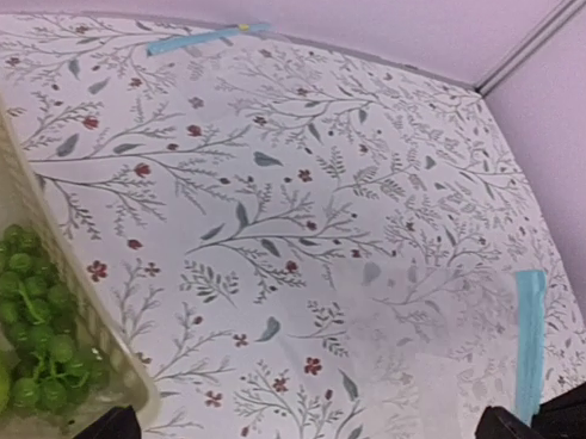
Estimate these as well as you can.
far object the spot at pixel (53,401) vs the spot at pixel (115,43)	spot at pixel (115,43)
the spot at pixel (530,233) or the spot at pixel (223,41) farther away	spot at pixel (530,233)
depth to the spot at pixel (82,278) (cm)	21.4
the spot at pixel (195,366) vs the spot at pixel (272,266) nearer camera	spot at pixel (195,366)
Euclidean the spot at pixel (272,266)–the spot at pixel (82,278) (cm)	18.6
